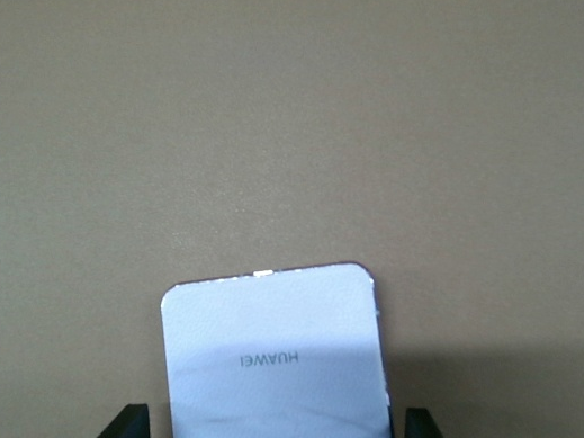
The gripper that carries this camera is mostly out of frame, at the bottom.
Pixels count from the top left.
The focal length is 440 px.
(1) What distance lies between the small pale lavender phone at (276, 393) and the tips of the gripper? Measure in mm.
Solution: That's about 21 mm.
